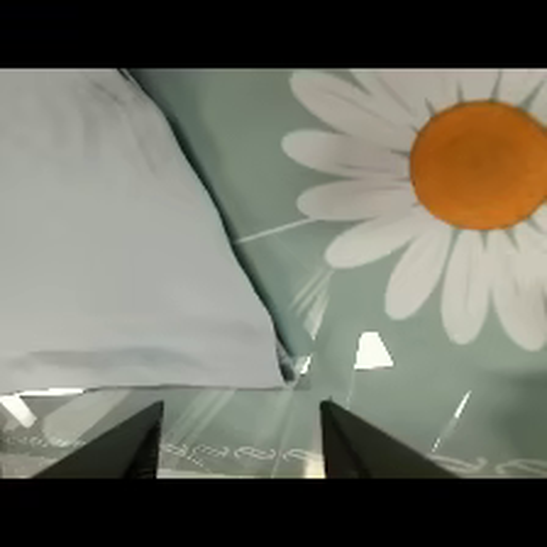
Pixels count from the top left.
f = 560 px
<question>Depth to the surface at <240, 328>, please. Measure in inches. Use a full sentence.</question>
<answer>The surface at <240, 328> lies at roughly 9.5 inches from the camera.</answer>
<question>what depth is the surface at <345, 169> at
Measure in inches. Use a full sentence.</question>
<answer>In camera coordinates, the surface at <345, 169> has a depth of 7.0 inches.</answer>
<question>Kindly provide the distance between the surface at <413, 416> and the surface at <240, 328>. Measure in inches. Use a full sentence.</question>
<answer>The distance separating the surface at <413, 416> and the surface at <240, 328> is roughly 3.3 inches.</answer>
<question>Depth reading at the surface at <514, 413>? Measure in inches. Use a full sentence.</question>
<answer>Looking through the camera, the surface at <514, 413> is about 8.3 inches away.</answer>
